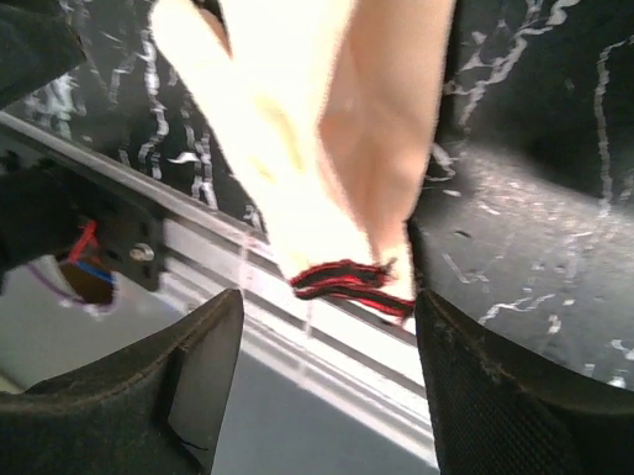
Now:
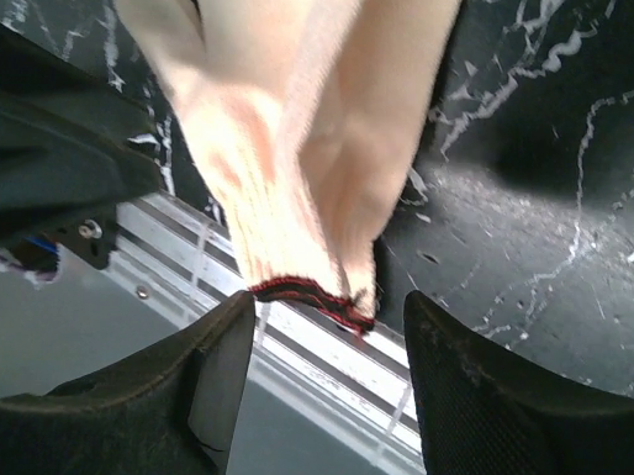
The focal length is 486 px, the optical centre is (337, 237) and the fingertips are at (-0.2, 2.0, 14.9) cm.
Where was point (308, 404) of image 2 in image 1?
[361, 406]
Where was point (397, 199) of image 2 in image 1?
[424, 176]
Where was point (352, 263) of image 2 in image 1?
[386, 246]
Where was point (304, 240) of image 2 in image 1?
[335, 216]
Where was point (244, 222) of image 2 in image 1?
[279, 217]
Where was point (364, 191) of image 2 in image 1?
[391, 173]
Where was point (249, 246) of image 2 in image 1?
[286, 241]
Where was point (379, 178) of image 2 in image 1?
[404, 157]
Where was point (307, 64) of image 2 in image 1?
[319, 44]
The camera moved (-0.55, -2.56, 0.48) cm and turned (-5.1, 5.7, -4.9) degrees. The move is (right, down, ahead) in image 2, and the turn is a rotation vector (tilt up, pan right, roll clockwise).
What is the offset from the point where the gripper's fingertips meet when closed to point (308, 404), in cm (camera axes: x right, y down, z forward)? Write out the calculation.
Match in image 1: (361, 406)
Lens distortion: small
Without the rotation = (361, 406) rotated by (5.1, -5.7, 4.9) degrees = (300, 358)
Disparity in y = 358 - 404 = -46 px
Pixels from centre = 358 - 237 = 121 px
Depth = (focal length × move down - pixels from centre × move ahead) / disparity = (486 × (-2.56) - 121 × 0.48) / (-46) = (-1244.16 - 58.08) / (-46) = -1302.24 / (-46) = 28.3 cm
Right of the camera = (x - centre x) × depth / focal length = (308 - 337) × 28.3 / 486 = -1.7 cm
Down from the camera = (y - centre y) × depth / focal length = (404 - 237) × 28.3 / 486 = 9.7 cm
Offset = (right, down, depth) - fingertips = (-1.7, 9.7, 28.3) - (-0.2, 2.0, 14.9) = (-1.5, 7.7, 13.4) cm
Between the fingers? no
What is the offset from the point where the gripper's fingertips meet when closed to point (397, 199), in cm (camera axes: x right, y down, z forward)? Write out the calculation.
Match in image 1: (424, 176)
Lens distortion: small
Without the rotation = (424, 176) rotated by (5.1, -5.7, 4.9) degrees = (382, 138)
Disparity in y = 138 - 199 = -61 px
Pixels from centre = 138 - 237 = -99 px
Depth = (focal length × move down - pixels from centre × move ahead) / disparity = (486 × (-2.56) - (-99) × 0.48) / (-61) = (-1244.16 - (-47.52)) / (-61) = -1196.64 / (-61) = 19.6 cm
Right of the camera = (x - centre x) × depth / focal length = (397 - 337) × 19.6 / 486 = 2.4 cm
Down from the camera = (y - centre y) × depth / focal length = (199 - 237) × 19.6 / 486 = -1.5 cm
Offset = (right, down, depth) - fingertips = (2.4, -1.5, 19.6) - (-0.2, 2.0, 14.9) = (2.6, -3.5, 4.7) cm
Between the fingers? no
